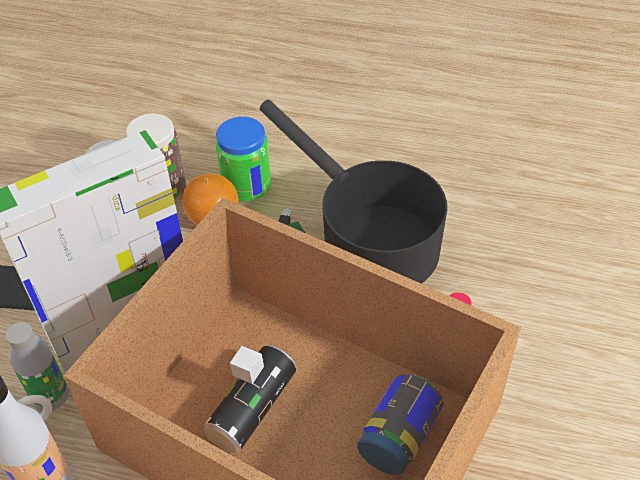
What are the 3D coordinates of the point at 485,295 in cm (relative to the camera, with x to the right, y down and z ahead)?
(22.8, 7.6, 120.3)

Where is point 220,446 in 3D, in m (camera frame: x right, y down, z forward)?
(-0.119, 0.248, 1.050)

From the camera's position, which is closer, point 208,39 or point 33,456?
point 33,456

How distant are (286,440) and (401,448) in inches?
5.98

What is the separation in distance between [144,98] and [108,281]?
1.677 ft

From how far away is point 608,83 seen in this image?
1486 mm

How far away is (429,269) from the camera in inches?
47.61

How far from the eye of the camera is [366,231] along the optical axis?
127.8 cm

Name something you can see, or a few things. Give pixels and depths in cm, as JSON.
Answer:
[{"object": "box", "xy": [90, 237], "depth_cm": 100.4}, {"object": "cube", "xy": [247, 364], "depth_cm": 104.2}]

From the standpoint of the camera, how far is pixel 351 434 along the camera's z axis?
3.505 feet

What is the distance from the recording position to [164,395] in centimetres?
110.9

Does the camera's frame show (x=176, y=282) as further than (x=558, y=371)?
No

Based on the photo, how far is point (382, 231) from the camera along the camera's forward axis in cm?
127.7

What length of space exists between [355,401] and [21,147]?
2.330 feet

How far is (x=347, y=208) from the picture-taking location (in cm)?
128.8

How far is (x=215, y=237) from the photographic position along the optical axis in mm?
1096

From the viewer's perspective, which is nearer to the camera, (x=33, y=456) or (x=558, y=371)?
(x=33, y=456)

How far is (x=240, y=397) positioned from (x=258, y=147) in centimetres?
38.4
